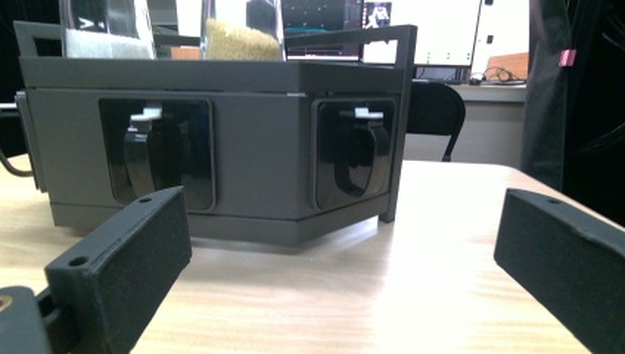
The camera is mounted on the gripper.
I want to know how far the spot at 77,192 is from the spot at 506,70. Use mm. Close to 2073mm.
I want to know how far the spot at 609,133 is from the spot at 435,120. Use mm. Close to 623mm.
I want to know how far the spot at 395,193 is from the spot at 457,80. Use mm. Close to 1762mm.
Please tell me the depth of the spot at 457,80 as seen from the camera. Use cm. Its depth is about 175.9cm.
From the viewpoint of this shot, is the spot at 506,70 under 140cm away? No.
